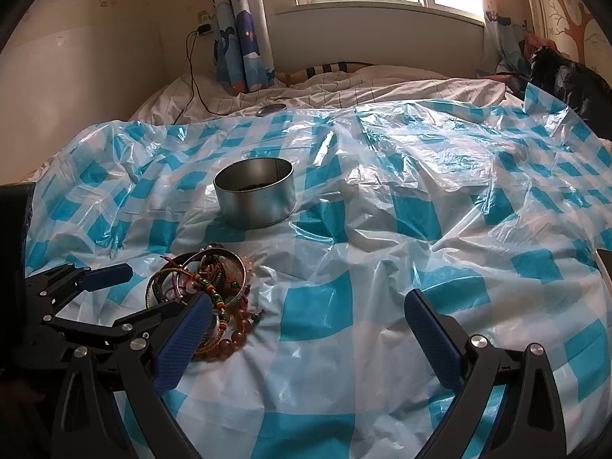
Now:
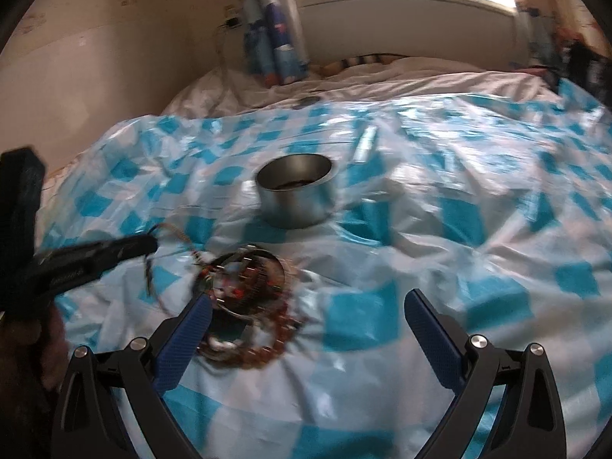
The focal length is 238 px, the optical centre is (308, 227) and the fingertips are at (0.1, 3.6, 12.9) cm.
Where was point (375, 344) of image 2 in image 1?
[331, 332]
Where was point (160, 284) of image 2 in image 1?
[127, 285]
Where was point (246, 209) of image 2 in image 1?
[208, 211]
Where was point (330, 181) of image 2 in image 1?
[288, 183]
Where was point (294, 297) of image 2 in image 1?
[253, 292]
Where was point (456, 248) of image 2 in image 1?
[410, 242]
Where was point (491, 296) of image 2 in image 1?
[445, 285]
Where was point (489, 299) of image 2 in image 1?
[443, 287]
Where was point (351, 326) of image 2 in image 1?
[308, 317]
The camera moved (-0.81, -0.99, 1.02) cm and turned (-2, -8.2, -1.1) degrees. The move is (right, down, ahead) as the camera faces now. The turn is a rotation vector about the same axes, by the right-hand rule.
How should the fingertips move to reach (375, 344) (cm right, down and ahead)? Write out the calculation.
In image 1: (331, 332)
Lens distortion: too large to triangulate
Depth by eye ≈ 13.3 cm
Right of the camera ≈ 4.3 cm
Down from the camera ≈ 7.3 cm
Offset = (right, down, depth) - fingertips = (4.3, 7.3, 13.3) - (0.1, 3.6, 12.9) = (4.2, 3.7, 0.4) cm
Between the fingers? no
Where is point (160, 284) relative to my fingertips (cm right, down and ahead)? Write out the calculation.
In image 1: (127, 285)
Lens distortion: too large to triangulate
Depth by eye ≈ 21.5 cm
Right of the camera ≈ -15.9 cm
Down from the camera ≈ 6.1 cm
Offset = (right, down, depth) - fingertips = (-15.9, 6.1, 21.5) - (0.1, 3.6, 12.9) = (-16.0, 2.5, 8.6) cm
Between the fingers? no
